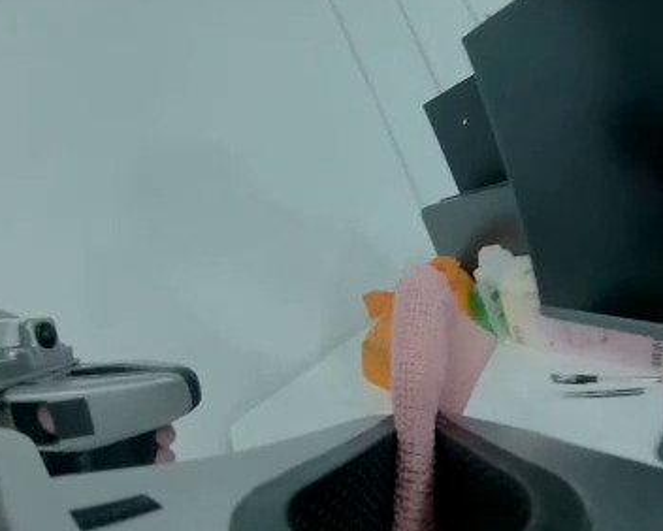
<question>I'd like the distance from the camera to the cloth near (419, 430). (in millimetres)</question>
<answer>86 millimetres.</answer>
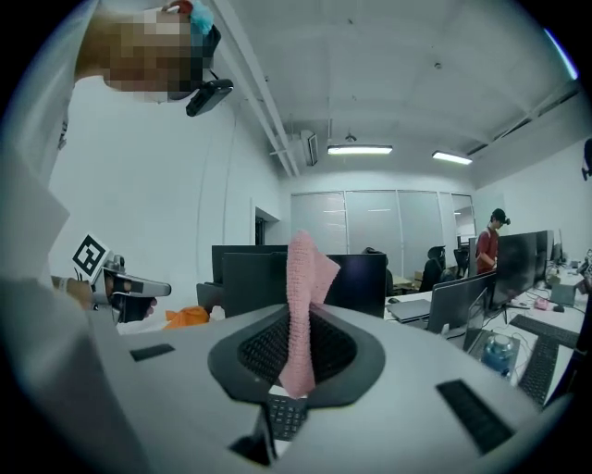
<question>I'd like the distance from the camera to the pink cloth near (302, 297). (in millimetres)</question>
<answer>97 millimetres.</answer>
